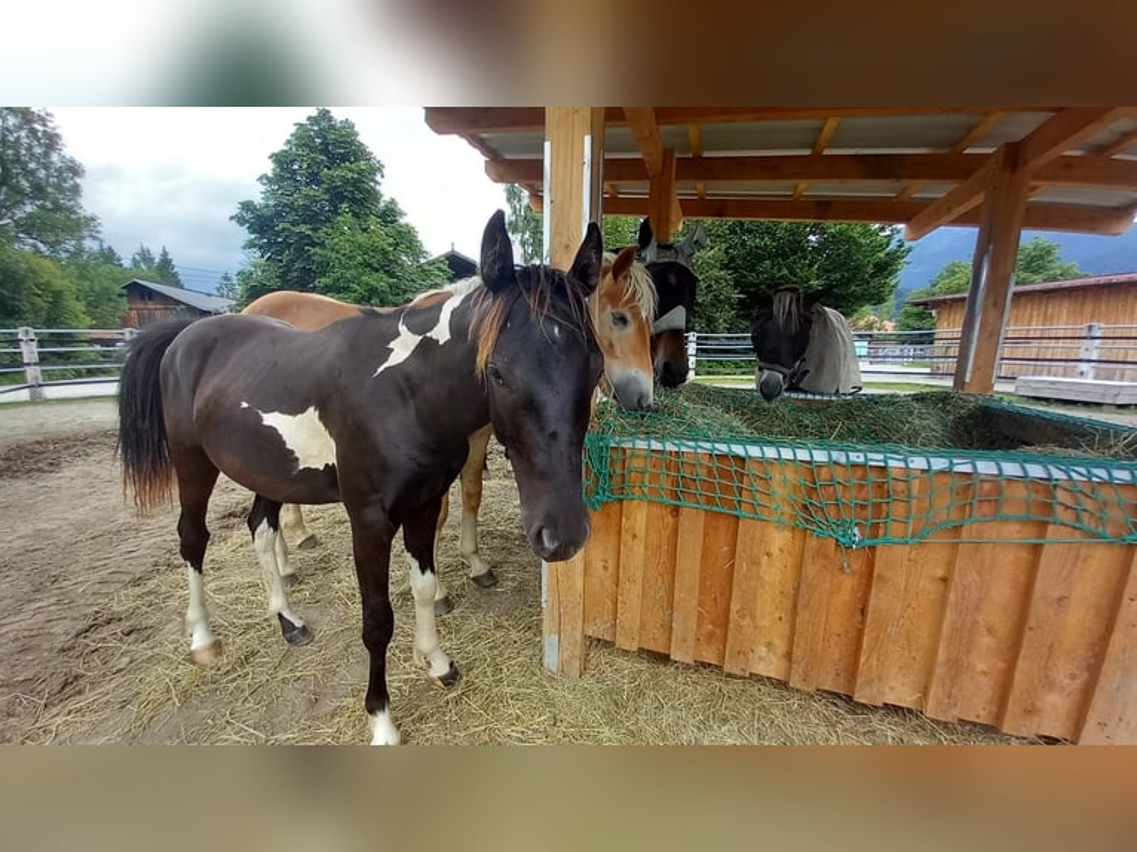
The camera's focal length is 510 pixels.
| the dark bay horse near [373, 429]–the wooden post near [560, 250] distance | 0.86 m. |
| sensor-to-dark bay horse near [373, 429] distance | 1.54 m. |
